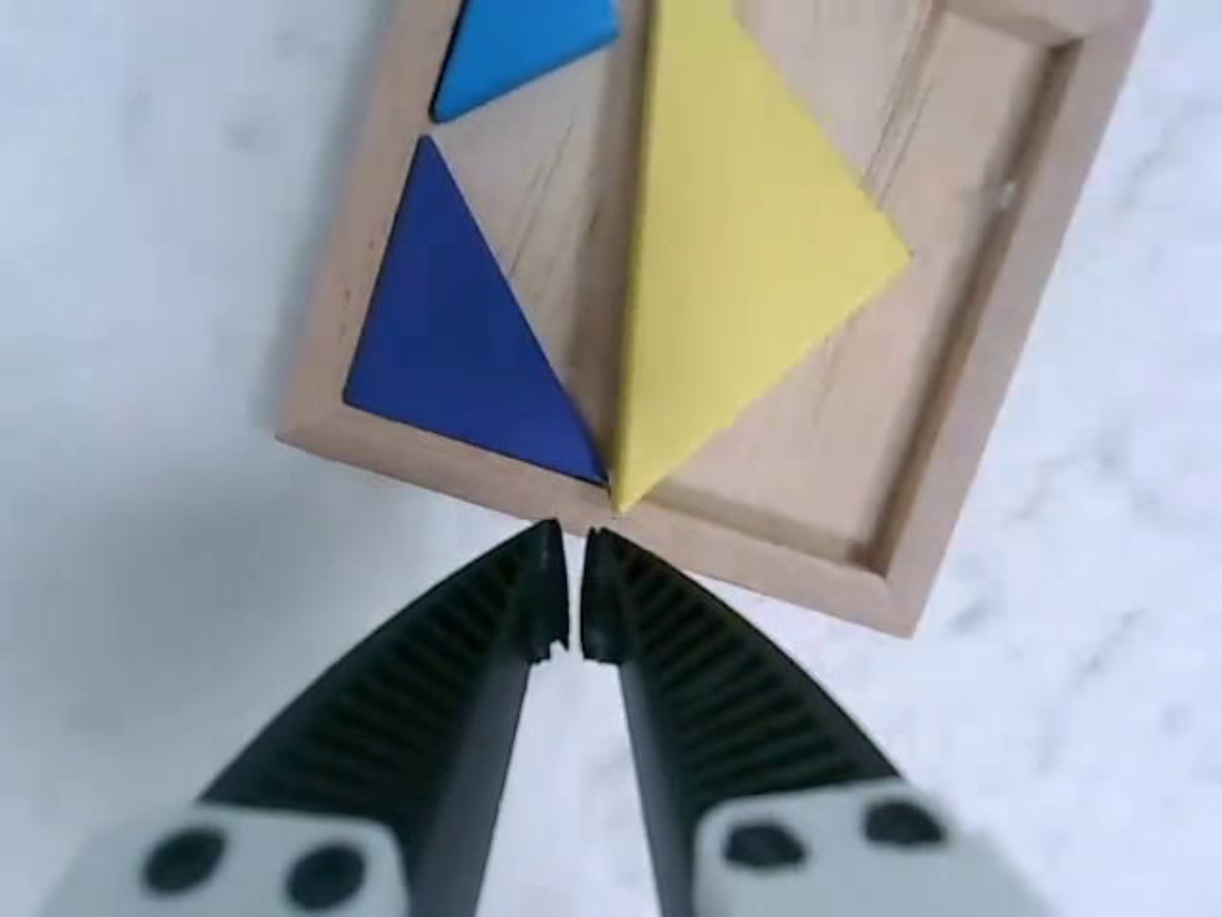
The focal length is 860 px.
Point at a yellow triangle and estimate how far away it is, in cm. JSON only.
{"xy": [736, 249], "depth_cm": 17.4}
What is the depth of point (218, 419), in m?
0.183
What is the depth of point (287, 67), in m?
0.178
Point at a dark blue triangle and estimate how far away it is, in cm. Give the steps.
Position in the image: (457, 354)
Endpoints: (345, 402), (519, 308)
Size in the image = sqrt((519 - 345)^2 + (402 - 308)^2) = 198 px
Physical size: about 4.0 cm
Distance from the camera = focal length * physical size / size in the image = 860 * 4.0 / 198 = 17.4 cm
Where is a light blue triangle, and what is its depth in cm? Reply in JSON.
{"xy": [518, 50], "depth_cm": 17.1}
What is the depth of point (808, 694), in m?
0.099
